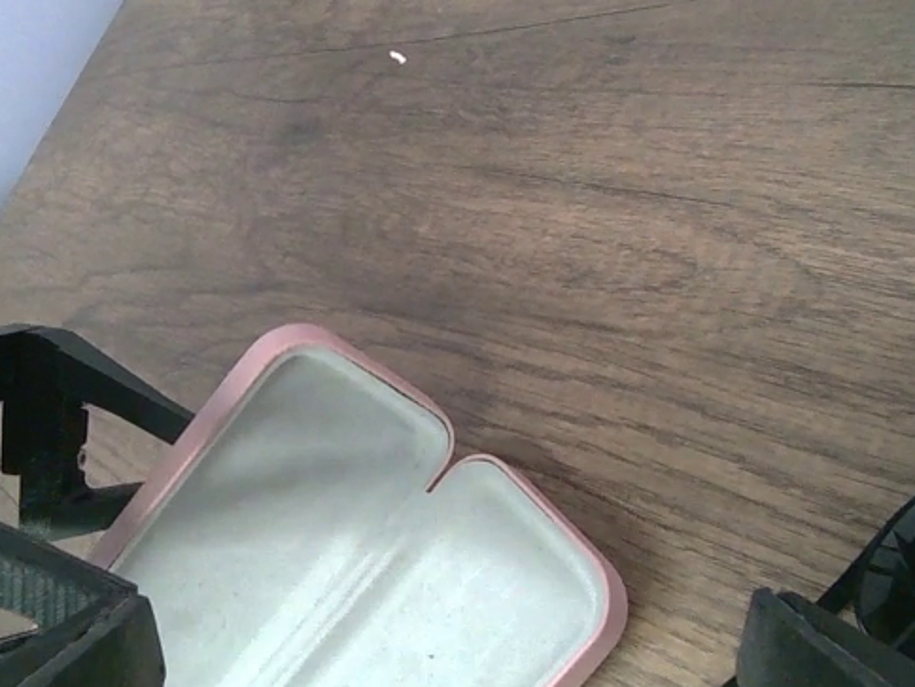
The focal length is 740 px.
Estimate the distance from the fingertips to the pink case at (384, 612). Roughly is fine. roughly 14 centimetres
